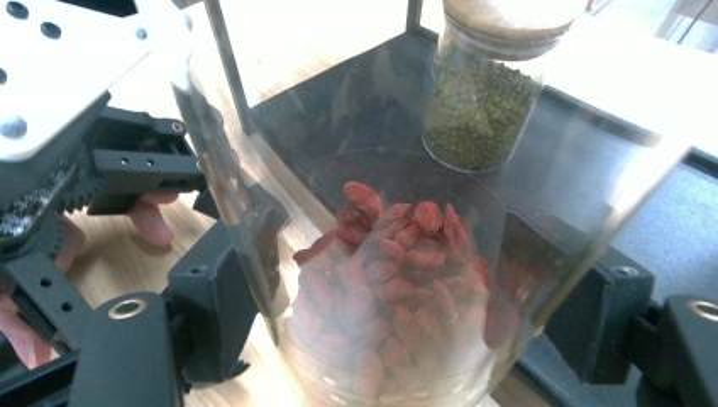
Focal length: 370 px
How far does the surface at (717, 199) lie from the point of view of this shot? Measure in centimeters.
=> 21.0 cm
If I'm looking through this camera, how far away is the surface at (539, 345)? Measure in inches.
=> 6.1 in
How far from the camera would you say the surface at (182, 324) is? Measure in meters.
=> 0.066 m
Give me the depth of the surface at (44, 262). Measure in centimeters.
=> 11.8 cm
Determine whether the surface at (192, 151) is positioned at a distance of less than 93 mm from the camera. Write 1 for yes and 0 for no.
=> 0
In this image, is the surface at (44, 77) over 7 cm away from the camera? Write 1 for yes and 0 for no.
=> 1
